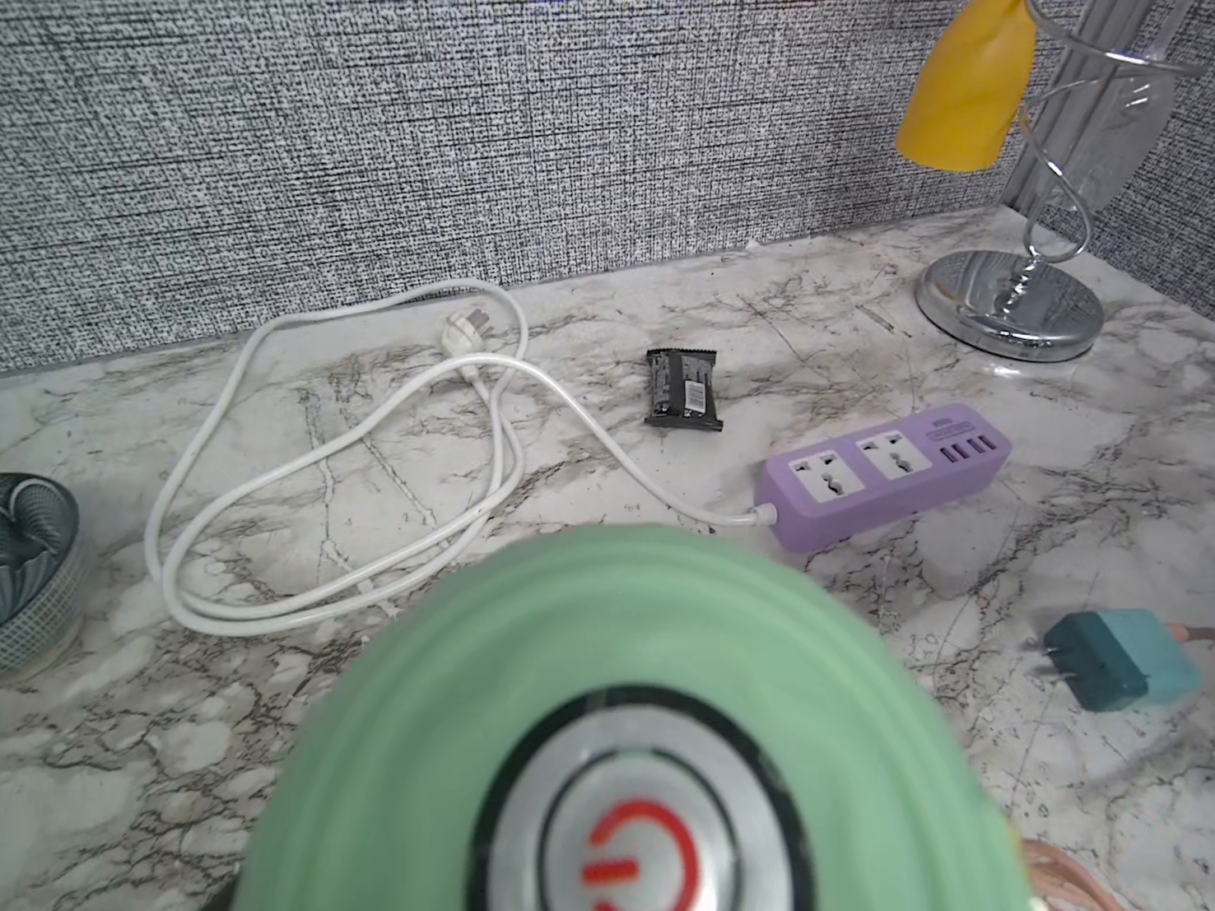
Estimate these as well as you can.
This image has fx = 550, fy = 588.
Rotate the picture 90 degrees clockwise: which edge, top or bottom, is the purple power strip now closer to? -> Bottom.
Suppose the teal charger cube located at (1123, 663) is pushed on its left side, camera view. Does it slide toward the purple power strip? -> No.
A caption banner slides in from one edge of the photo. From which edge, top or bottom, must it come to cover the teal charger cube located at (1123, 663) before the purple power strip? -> Bottom.
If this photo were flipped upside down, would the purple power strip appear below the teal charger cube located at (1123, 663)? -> Yes.
